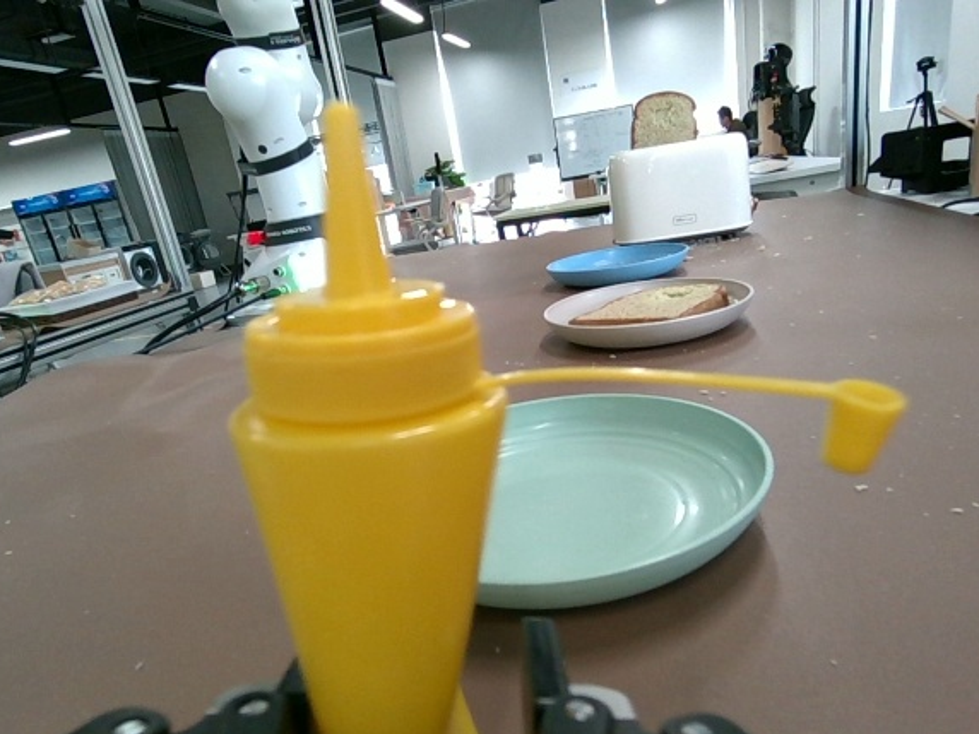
> How far ahead of the fingertips is the mint-green plate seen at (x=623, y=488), measured along the gripper's pointing direction (cm)? Just the number.
17.6
> Please estimate the fingertips' distance from the yellow squeeze bottle. [cm] Just the number.
10.2
> Alignment to the mint-green plate, two components please: lateral and vertical. [cm] Just the number. Count right and down as positive.
8.5, -0.1
